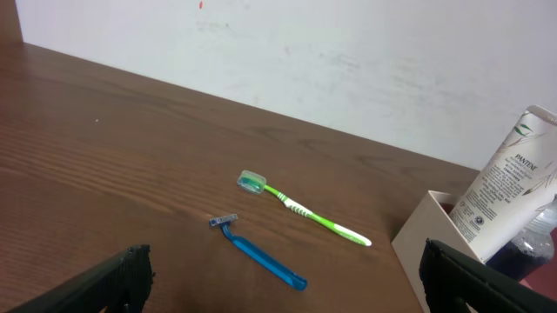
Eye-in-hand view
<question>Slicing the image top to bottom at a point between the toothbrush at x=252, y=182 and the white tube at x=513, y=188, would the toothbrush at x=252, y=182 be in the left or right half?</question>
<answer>left</answer>
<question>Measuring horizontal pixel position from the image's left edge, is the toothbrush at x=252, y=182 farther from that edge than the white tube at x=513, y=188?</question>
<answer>no</answer>
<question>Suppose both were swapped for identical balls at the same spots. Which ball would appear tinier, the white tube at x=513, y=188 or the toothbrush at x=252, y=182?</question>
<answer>the toothbrush</answer>
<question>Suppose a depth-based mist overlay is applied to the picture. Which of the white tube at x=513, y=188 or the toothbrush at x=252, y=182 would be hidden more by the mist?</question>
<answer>the toothbrush</answer>
